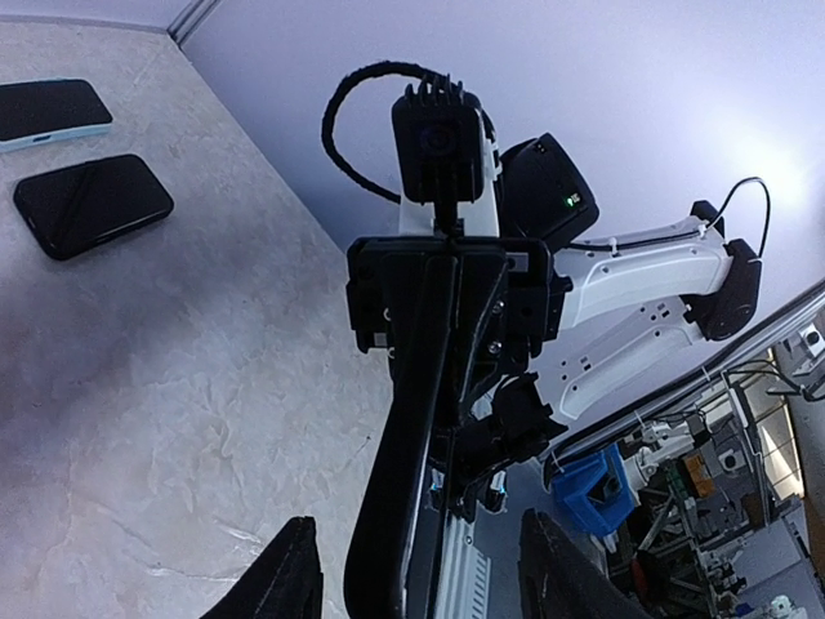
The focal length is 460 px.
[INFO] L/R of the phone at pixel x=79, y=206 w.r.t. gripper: left
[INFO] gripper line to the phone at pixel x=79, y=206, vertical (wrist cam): up by 0.036 meters
